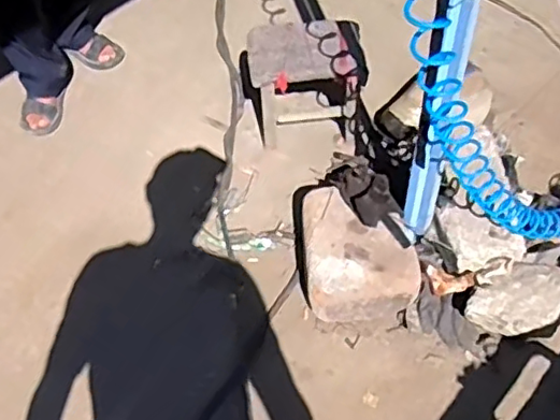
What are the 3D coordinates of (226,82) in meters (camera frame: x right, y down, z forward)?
(-0.145, -0.346, 1.756)

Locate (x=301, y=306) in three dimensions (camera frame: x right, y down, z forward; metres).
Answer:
(0.046, 0.208, 1.401)

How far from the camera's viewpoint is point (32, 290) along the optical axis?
1475 mm

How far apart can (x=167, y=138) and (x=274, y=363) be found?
2.216ft

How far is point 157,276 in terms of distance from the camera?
4.821 ft

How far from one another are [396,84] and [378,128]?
5.73 inches

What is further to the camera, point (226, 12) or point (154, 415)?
point (226, 12)

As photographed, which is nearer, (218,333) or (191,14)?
(218,333)

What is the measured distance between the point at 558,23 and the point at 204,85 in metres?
0.970

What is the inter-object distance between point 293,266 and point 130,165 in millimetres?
520

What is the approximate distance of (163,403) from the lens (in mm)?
1305

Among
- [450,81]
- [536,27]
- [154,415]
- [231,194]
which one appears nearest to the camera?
[450,81]

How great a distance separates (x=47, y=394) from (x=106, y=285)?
26.7 centimetres

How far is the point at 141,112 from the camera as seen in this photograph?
1744 mm

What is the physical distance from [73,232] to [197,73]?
55.6 cm

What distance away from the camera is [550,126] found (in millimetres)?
1608

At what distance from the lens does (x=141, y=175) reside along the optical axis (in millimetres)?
1648

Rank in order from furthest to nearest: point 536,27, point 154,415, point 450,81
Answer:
point 536,27 → point 154,415 → point 450,81

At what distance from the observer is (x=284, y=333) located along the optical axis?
1.381m

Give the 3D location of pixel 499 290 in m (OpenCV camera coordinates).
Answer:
(0.442, 0.162, 1.312)

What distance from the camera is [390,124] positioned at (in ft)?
5.276

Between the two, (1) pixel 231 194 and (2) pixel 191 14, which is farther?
(2) pixel 191 14

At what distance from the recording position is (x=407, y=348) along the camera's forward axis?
1.345 m
